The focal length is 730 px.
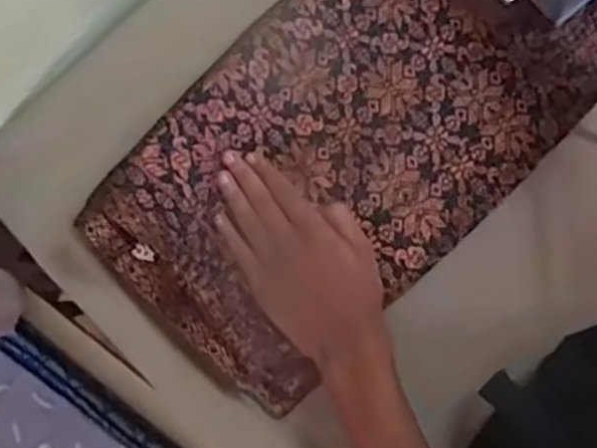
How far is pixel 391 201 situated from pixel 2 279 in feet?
1.113

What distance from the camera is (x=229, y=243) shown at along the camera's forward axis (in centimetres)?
59.4

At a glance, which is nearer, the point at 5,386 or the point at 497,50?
the point at 497,50

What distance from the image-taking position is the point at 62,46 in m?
0.597

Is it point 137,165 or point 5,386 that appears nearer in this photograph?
point 137,165

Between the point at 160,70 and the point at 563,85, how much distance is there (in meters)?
0.365

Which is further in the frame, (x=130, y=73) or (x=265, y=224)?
(x=130, y=73)

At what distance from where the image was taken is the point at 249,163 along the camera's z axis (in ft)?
1.981

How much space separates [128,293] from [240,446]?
0.152 m

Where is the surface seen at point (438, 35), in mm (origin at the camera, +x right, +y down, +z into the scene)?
(120, -162, 614)

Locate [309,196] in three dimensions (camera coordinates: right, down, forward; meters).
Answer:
(0.010, -0.023, 0.600)

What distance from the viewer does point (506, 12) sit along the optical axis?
612mm

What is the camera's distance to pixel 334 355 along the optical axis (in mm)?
547

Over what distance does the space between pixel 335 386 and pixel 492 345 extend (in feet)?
0.408

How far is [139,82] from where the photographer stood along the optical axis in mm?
681

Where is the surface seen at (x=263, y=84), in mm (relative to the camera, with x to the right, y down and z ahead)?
(-30, -118, 608)

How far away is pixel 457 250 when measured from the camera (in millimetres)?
573

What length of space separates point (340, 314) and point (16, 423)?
342 millimetres

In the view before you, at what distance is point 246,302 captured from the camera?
0.582 metres

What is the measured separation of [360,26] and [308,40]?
0.047 m

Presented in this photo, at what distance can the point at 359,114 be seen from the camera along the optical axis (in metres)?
0.610
